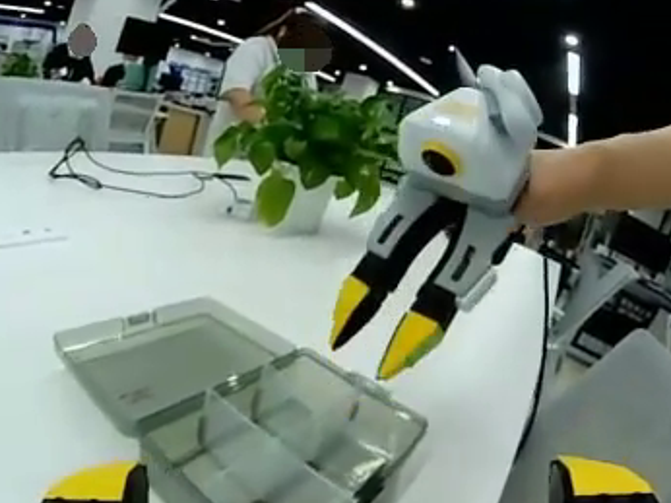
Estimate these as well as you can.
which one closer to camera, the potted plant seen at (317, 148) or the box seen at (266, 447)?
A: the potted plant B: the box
B
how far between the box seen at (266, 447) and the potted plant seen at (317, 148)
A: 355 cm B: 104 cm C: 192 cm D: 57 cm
D
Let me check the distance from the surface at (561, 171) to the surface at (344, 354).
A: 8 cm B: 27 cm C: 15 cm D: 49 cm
B
